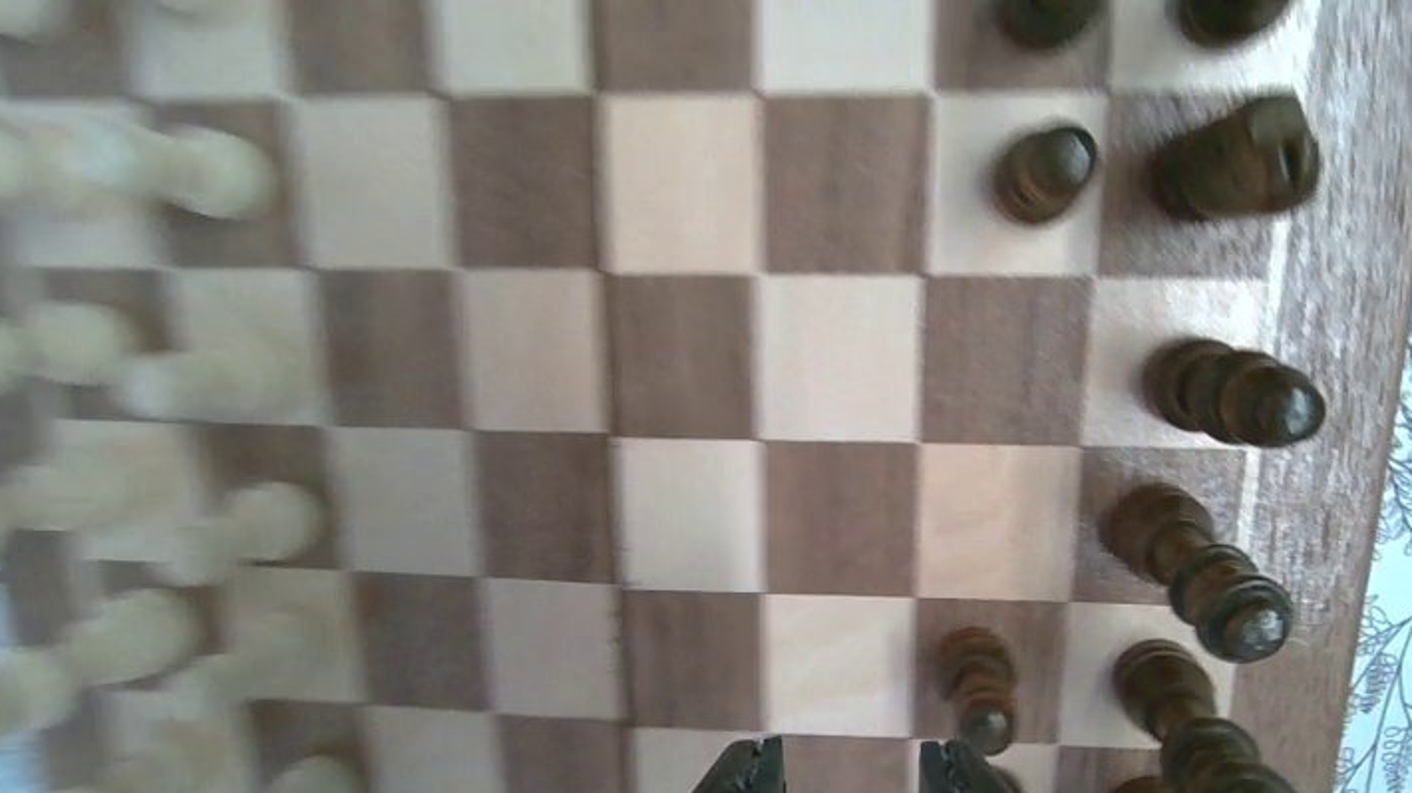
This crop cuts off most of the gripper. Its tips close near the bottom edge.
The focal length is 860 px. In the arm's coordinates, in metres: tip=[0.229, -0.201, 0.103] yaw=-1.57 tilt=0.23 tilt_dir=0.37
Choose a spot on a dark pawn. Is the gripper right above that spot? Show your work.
Dark pawn: pixel (975, 688)
Spot straight below the gripper: (882, 567)
Error right in the image ≈ 0.018 m
Error up in the image ≈ -0.017 m
Image right, in the arm's axes = (cos(yaw), sin(yaw)) = (cos(-1.57), sin(-1.57)) = (0.001, -1.000)
Image up, in the arm's axes = (-sin(yaw), cos(yaw)) = (1.000, 0.001)
Move = error right * image right + error up * image up = 0.018 * (0.001, -1.000) + (-0.017) * (1.000, 0.001) = (-0.017, -0.018) m
Goal = tip + move = (0.229, -0.201) + (-0.017, -0.018) = (0.212, -0.219) m
Distance to move = sqrt((-0.017)^2 + (-0.018)^2) = 0.025 m
Lined up (within 0.02 m)? 0.025 >= 0.02, so no
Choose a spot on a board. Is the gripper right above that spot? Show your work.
Board: pixel (683, 338)
Spot straight below the gripper: (882, 567)
Error right in the image ≈ -0.036 m
Error up in the image ≈ 0.045 m
Image right, in the arm's axes = (cos(yaw), sin(yaw)) = (cos(-1.57), sin(-1.57)) = (0.001, -1.000)
Image up, in the arm's axes = (-sin(yaw), cos(yaw)) = (1.000, 0.001)
Move = error right * image right + error up * image up = -0.036 * (0.001, -1.000) + 0.045 * (1.000, 0.001) = (0.045, 0.036) m
Goal = tip + move = (0.229, -0.201) + (0.045, 0.036) = (0.274, -0.165) m
Distance to move = sqrt(0.045^2 + 0.036^2) = 0.058 m
Lined up (within 0.02 m)? 0.058 >= 0.02, so no
